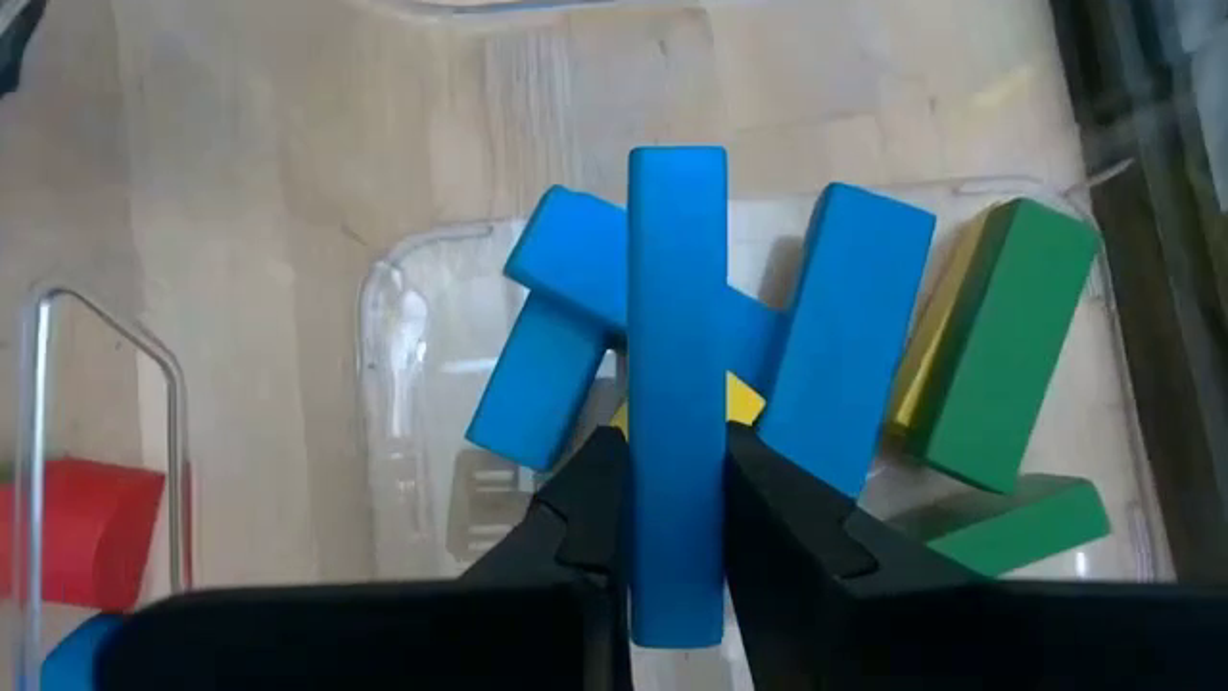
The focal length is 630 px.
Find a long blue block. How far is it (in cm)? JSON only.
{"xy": [534, 394], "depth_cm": 16.9}
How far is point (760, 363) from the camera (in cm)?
16.3
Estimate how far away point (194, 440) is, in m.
0.184
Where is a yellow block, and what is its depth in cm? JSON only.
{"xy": [743, 402], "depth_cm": 15.2}
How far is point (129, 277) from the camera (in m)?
0.189
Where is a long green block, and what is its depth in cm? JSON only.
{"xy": [1000, 348], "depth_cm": 16.1}
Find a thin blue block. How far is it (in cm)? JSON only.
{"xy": [868, 240], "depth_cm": 16.0}
